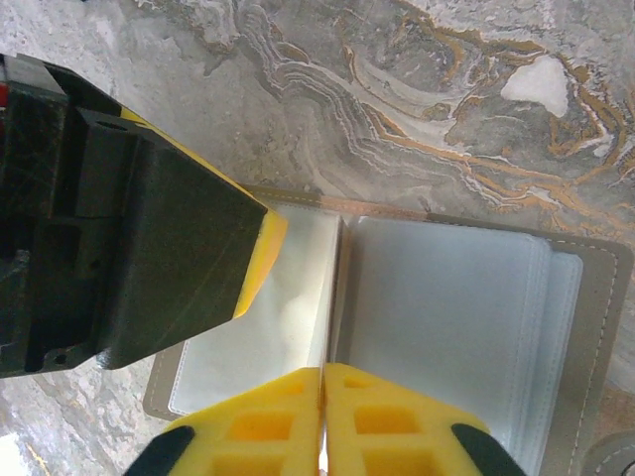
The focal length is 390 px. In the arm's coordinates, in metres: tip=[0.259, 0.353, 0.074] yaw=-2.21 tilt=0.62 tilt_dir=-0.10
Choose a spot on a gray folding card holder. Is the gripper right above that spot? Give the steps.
Gray folding card holder: at (570, 346)
Where the gripper would land: (368, 346)
Error right in the picture ≈ 0.065 m
Error up in the picture ≈ 0.002 m
Picture right, in the arm's axes = (cos(yaw), sin(yaw)) = (cos(-2.21), sin(-2.21)) = (-0.597, -0.803)
Picture up, in the arm's axes = (-sin(yaw), cos(yaw)) = (0.803, -0.597)
Move = error right · picture right + error up · picture up = 0.065 · (-0.597, -0.803) + 0.002 · (0.803, -0.597) = (-0.037, -0.053) m
Goal = tip + move = (0.259, 0.353) + (-0.037, -0.053) = (0.222, 0.300) m
Distance to move = √((-0.037)² + (-0.053)²) = 0.065 m
Lined up (within 0.02 m)? 0.065 ≥ 0.02, so no
